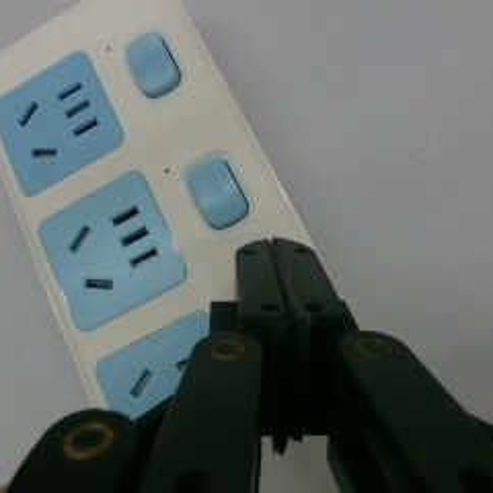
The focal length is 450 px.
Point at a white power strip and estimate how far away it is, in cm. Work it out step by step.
Pixel: (109, 194)
Edge pixels: (31, 253), (249, 132)
Apparent size = sqrt((249 - 31)^2 + (253 - 132)^2) = 249 px
True size ≈ 6.8 cm
Depth = focal length * true size / apparent size = 450 * 6.8 / 249 = 12.3 cm
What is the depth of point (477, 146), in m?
0.133
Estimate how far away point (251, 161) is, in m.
0.115
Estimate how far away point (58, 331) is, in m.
0.150
